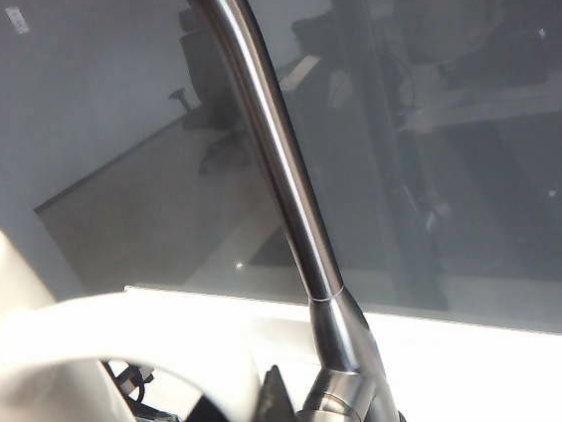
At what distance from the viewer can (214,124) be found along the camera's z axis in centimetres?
34.6

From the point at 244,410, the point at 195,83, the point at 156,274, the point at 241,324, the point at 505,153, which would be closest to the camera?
the point at 244,410

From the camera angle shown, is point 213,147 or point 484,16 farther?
point 213,147

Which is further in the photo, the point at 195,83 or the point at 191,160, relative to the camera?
the point at 191,160

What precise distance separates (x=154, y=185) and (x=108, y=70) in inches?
4.10

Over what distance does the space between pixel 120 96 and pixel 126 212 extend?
0.417 feet

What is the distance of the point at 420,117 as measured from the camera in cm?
27.0

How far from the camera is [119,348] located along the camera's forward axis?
0.243 feet

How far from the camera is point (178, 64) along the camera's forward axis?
1.087 feet

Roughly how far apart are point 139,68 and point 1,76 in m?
0.177

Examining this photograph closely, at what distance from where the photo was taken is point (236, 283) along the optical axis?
1.439ft

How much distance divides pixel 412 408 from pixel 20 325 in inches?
13.43

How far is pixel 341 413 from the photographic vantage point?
27.6 cm

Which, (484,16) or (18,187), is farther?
(18,187)

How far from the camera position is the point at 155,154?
0.393 meters

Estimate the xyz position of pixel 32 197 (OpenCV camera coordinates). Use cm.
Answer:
(-28.0, -1.5, 52.0)

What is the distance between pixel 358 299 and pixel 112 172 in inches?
10.05

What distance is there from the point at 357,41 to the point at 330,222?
134 mm

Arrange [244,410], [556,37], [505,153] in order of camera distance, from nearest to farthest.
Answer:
[244,410] < [556,37] < [505,153]

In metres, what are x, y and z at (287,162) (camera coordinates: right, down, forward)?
(0.004, -0.026, 0.244)

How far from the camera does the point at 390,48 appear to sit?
25.6 cm

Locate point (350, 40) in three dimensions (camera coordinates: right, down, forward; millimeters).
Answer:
(41, -100, 264)

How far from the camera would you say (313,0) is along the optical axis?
0.857 ft
